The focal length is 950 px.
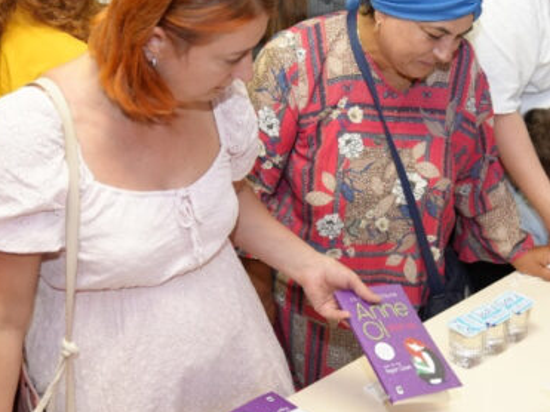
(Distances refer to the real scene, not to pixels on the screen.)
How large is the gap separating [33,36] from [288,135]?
583 millimetres

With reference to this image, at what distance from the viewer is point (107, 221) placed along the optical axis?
1.41m

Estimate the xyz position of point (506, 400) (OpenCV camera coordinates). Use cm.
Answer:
(41, 34, 166)

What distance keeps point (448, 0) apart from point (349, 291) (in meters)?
0.53

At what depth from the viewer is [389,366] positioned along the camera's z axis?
153 centimetres

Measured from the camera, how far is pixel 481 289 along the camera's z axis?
2191mm

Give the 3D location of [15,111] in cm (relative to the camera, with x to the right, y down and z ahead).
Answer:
(-35, -13, 134)

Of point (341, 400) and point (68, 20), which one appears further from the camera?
point (68, 20)

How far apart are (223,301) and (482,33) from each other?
34.5 inches

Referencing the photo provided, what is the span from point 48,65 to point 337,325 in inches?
31.0

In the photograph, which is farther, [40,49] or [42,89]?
[40,49]

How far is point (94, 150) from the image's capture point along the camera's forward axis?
1.40 m

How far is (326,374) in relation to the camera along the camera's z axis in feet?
6.64

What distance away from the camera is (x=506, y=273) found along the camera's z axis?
2.33 m

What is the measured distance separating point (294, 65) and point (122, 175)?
505 mm

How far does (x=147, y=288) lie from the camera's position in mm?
1516

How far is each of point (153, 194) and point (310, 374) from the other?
76cm

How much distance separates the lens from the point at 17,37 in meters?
2.00

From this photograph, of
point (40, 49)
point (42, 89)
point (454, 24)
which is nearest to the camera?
point (42, 89)

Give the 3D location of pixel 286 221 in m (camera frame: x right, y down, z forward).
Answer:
(0.03, 0.03, 1.90)

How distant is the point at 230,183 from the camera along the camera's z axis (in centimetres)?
159

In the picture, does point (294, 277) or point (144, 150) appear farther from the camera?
point (294, 277)

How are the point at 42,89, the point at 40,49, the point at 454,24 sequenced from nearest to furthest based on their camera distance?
1. the point at 42,89
2. the point at 454,24
3. the point at 40,49
